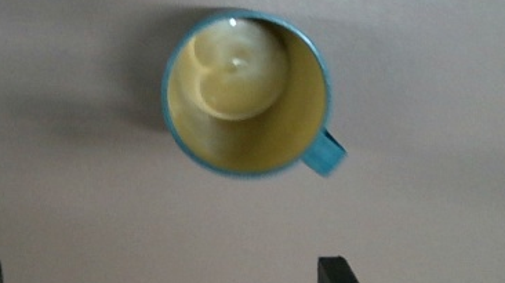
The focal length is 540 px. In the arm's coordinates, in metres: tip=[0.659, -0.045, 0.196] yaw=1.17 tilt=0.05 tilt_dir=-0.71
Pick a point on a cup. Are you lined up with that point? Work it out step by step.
Cup: pixel (244, 86)
Going straight down, the gripper lands at: (183, 114)
Error right in the image ≈ 0.040 m
Error up in the image ≈ 0.018 m
Image right, in the arm's axes = (cos(yaw), sin(yaw)) = (cos(1.17), sin(1.17)) = (0.390, 0.921)
Image up, in the arm's axes = (-sin(yaw), cos(yaw)) = (-0.921, 0.390)
Move = error right · image right + error up · image up = 0.040 · (0.390, 0.921) + 0.018 · (-0.921, 0.390) = (-0.001, 0.044) m
New position = tip + move = (0.659, -0.045) + (-0.001, 0.044) = (0.658, -0.001) m
Distance to move = √((-0.001)² + 0.044²) = 0.044 m
Lined up (within 0.02 m)? 0.044 ≥ 0.02, so no
